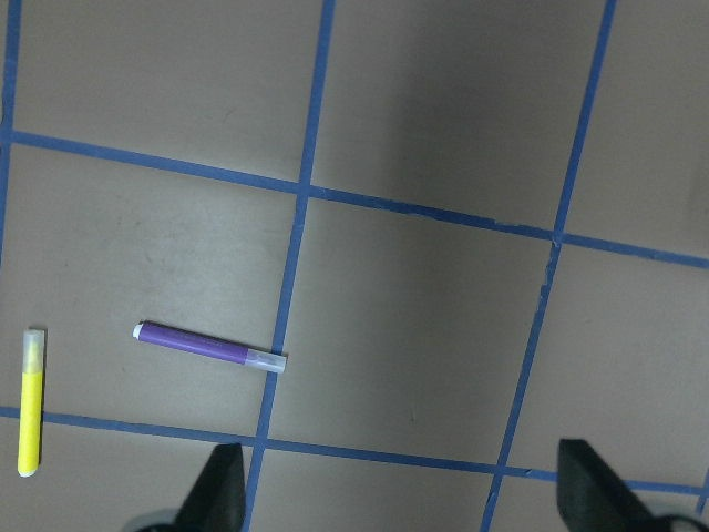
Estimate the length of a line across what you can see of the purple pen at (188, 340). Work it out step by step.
Physical size ≈ 13.4 cm
Edges: (135, 328), (284, 364)
Size in pixels = √((284 − 135)² + (364 − 328)²) = 153 px
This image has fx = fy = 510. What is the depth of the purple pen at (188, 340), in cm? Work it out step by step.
Depth = focal length × physical size ÷ size in pixels = 510 × 13.4 ÷ 153 = 44.7 cm
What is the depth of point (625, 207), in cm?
48.7
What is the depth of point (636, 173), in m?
0.48
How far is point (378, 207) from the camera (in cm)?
46.0
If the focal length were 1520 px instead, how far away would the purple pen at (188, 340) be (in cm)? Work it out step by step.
Depth = focal length × physical size ÷ size in pixels = 1520 × 13.4 ÷ 153 = 133.1 cm
